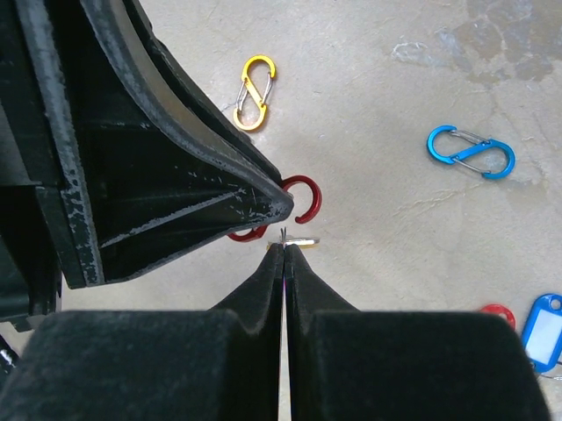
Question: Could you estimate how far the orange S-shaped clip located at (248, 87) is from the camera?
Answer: roughly 23.6 centimetres

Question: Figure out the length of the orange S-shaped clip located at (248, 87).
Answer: roughly 5.2 centimetres

